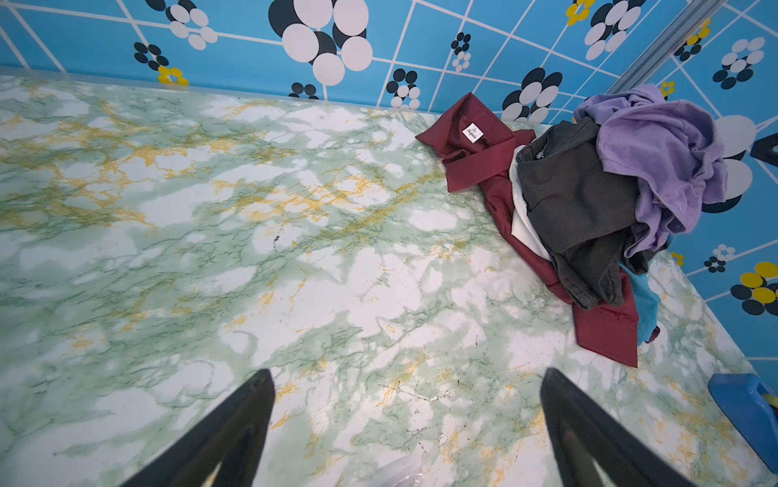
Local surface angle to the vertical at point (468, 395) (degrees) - 90°
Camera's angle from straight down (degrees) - 32°
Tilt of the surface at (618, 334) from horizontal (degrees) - 16°
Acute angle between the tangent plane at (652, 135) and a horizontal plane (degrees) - 37°
